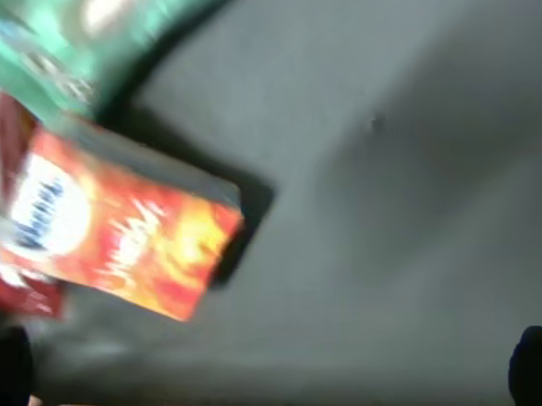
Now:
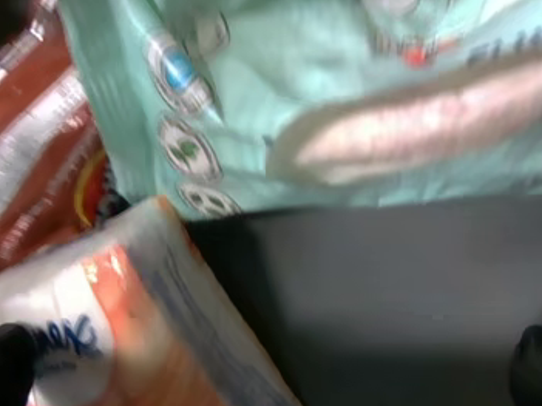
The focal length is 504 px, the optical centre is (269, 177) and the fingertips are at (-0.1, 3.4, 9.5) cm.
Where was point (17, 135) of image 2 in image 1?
out of view
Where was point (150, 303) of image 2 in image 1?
[77, 150]
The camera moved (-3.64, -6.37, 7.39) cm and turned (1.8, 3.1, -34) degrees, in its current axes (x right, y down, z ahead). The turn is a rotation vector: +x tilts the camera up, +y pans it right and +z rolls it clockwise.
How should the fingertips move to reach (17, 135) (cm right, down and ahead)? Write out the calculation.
In image 1: out of view, so can't triangulate
Estimated depth ≈ 10.8 cm
Right of the camera = (x - centre x) × depth / focal length = (17 - 269) × 10.8 / 504 = -5.4 cm
Down from the camera = (y - centre y) × depth / focal length = (135 - 177) × 10.8 / 504 = -0.9 cm
From the fingertips = (right, down, depth) - fingertips = (-5.4, -0.9, 10.8) - (-0.1, 3.4, 9.5) = (-5.3, -4.3, 1.3) cm
Between the fingers? no
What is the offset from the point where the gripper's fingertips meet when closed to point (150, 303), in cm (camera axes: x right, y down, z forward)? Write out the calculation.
In image 1: (77, 150)
Lens distortion: small
Without the rotation = (77, 150) rotated by (-1.8, -3.1, 34) degrees = (92, 52)
Disparity in y = 52 - 303 = -251 px
Pixels from centre = 52 - 177 = -125 px
Depth = (focal length × move down - pixels from centre × move ahead) / disparity = (504 × (-6.37) - (-125) × 7.39) / (-251) = (-3210.48 - (-923.75)) / (-251) = -2286.73 / (-251) = 9.1 cm
Right of the camera = (x - centre x) × depth / focal length = (150 - 269) × 9.1 / 504 = -2.1 cm
Down from the camera = (y - centre y) × depth / focal length = (303 - 177) × 9.1 / 504 = 2.3 cm
From the fingertips = (right, down, depth) - fingertips = (-2.1, 2.3, 9.1) - (-0.1, 3.4, 9.5) = (-2.0, -1.1, -0.4) cm
Between the fingers? maybe
